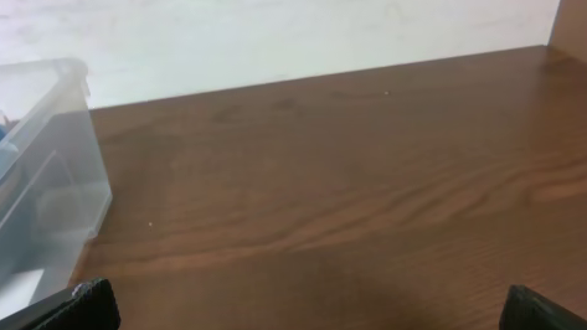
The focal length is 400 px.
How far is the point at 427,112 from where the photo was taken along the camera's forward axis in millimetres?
507

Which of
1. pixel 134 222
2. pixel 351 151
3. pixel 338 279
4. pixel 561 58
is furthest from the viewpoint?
pixel 561 58

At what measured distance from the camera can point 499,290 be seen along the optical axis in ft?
0.930

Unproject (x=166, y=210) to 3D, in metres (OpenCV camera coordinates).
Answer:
(-0.121, 0.044, 0.390)

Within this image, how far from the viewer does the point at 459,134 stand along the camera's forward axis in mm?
459

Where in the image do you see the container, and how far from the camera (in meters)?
[35, 196], 0.273 meters

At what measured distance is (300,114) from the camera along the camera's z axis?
53.1 centimetres

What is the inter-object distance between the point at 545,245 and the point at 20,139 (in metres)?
0.385

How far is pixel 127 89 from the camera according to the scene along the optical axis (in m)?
0.594

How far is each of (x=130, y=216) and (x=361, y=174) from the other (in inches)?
9.06

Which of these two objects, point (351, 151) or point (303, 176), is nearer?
point (303, 176)

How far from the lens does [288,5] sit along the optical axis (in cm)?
56.7

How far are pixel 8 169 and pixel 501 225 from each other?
36.0cm

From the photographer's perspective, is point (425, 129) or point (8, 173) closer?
point (8, 173)

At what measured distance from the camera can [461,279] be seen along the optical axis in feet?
0.966

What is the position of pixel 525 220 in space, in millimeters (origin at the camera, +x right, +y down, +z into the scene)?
(199, 47, 338)

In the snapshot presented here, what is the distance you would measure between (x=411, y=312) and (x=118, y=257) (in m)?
0.241

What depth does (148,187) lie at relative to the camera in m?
0.424
